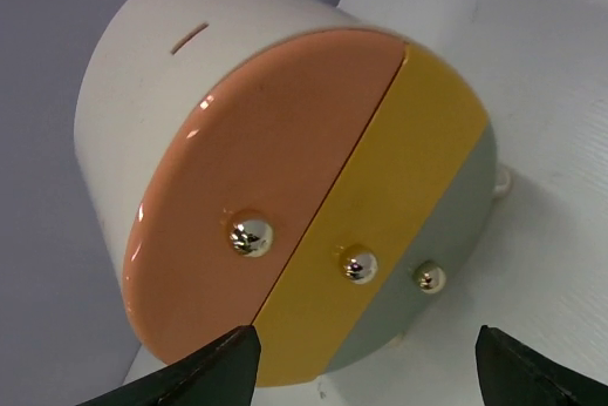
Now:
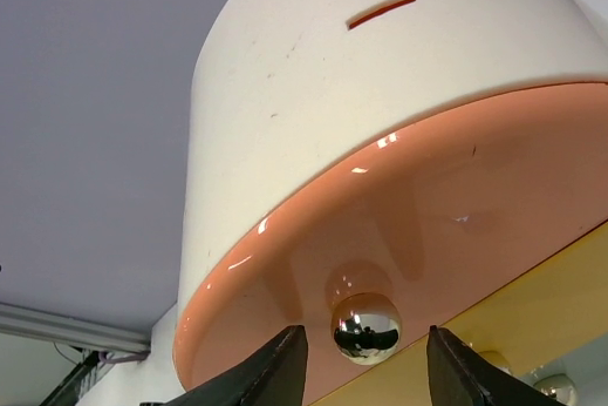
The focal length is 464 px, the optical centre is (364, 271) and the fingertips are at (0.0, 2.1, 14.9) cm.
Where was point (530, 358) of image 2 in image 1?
[390, 247]
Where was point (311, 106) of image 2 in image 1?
[159, 110]
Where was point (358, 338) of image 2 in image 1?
[246, 240]
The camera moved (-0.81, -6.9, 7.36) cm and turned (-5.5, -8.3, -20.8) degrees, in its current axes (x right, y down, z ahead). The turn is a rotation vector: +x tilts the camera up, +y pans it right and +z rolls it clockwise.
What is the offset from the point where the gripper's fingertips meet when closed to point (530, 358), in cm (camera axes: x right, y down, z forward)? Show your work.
Match in image 1: (390, 247)
Lens distortion: small
With the camera's turn undone = (390, 247) rotated by (5.5, 8.3, 20.8) degrees = (473, 225)
Shift in y = 225 - 358 = -133 px
Pixels from centre = 225 - 271 = -46 px
Depth = (focal length × move down - pixels from centre × move ahead) / shift = (464 × (-6.9) - (-46) × 7.36) / (-133) = (-3201.6 - (-338.56)) / (-133) = -2863.04 / (-133) = 21.5 cm
Right of the camera = (x - centre x) × depth / focal length = (530 - 364) × 21.5 / 464 = 7.7 cm
Down from the camera = (y - centre y) × depth / focal length = (358 - 271) × 21.5 / 464 = 4.0 cm
Offset = (right, down, depth) - fingertips = (7.7, 4.0, 21.5) - (0.0, 2.1, 14.9) = (7.7, 1.9, 6.6) cm
Is that point where the fingertips would close? no
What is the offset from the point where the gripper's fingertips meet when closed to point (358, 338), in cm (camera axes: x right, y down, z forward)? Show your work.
Match in image 1: (246, 240)
Lens distortion: small
With the camera's turn undone = (246, 240) rotated by (5.5, 8.3, 20.8) degrees = (339, 169)
Shift in y = 169 - 338 = -169 px
Pixels from centre = 169 - 271 = -102 px
Depth = (focal length × move down - pixels from centre × move ahead) / shift = (464 × (-6.9) - (-102) × 7.36) / (-169) = (-3201.6 - (-750.72)) / (-169) = -2450.88 / (-169) = 14.5 cm
Right of the camera = (x - centre x) × depth / focal length = (358 - 364) × 14.5 / 464 = -0.2 cm
Down from the camera = (y - centre y) × depth / focal length = (338 - 271) × 14.5 / 464 = 2.1 cm
Offset = (right, down, depth) - fingertips = (-0.2, 2.1, 14.5) - (0.0, 2.1, 14.9) = (-0.2, 0.0, -0.4) cm
Is that point where the fingertips would close? yes
